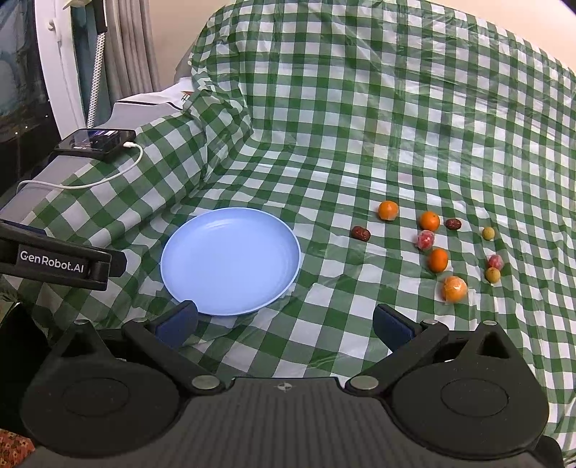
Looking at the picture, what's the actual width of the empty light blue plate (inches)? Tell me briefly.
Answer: 7.8 inches or so.
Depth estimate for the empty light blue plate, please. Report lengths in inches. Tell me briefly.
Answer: Somewhere near 15.2 inches.
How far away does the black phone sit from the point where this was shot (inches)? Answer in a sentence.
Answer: It's roughly 12.9 inches from the lens.
